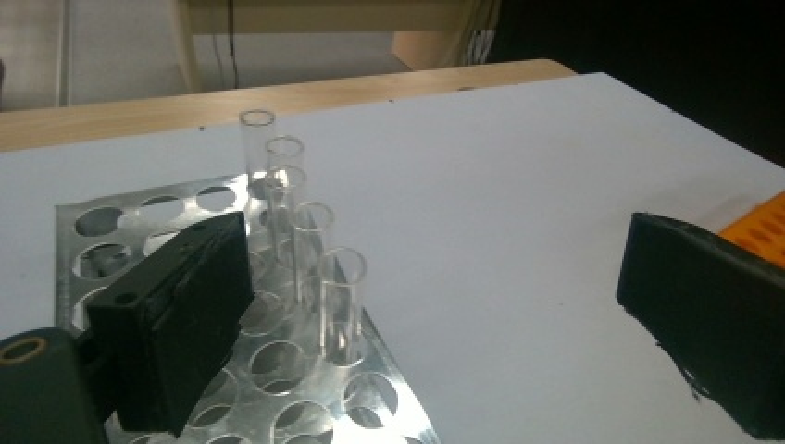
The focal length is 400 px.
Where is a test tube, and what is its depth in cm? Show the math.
Position in the image: (347, 300)
Edges: (319, 307), (361, 307)
Span in pixels = 361 − 319 = 42 px
Real span ≈ 1.7 cm
Distance = focal length × real span ÷ span in pixels = 400 × 1.7 ÷ 42 = 16.2 cm
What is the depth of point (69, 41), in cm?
192.0
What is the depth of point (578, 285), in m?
0.290
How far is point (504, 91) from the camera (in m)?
0.520
